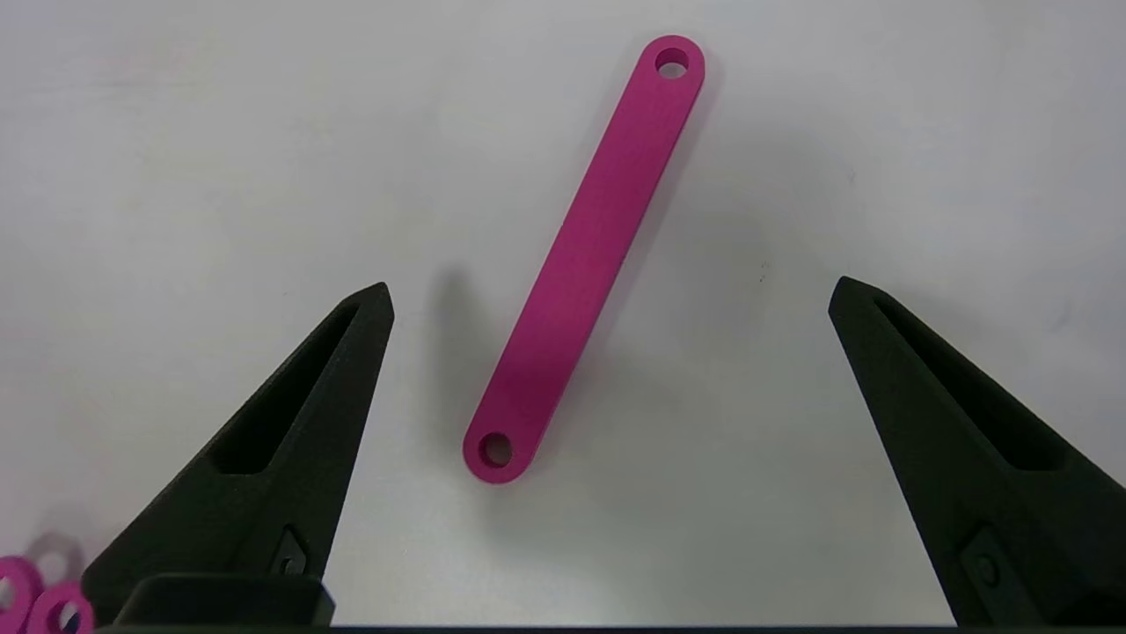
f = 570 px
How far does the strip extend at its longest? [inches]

About 5.1 inches.

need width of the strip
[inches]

0.7 inches or so.

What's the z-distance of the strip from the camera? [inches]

Around 5.9 inches.

